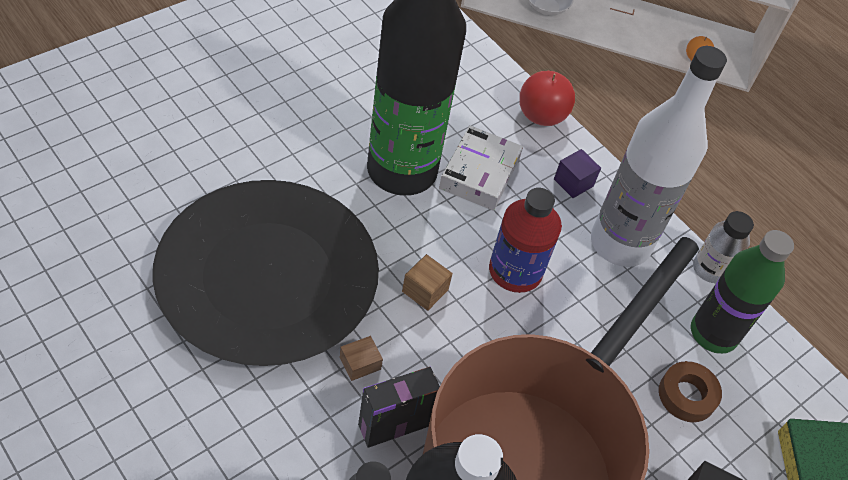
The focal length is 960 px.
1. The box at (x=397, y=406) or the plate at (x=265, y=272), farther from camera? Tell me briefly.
the plate
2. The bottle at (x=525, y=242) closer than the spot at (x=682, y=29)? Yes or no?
yes
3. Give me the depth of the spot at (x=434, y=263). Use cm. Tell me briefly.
Depth: 106 centimetres.
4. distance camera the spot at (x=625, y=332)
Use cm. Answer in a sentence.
I'd say 93 centimetres.
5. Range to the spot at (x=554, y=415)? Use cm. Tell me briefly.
About 100 centimetres.
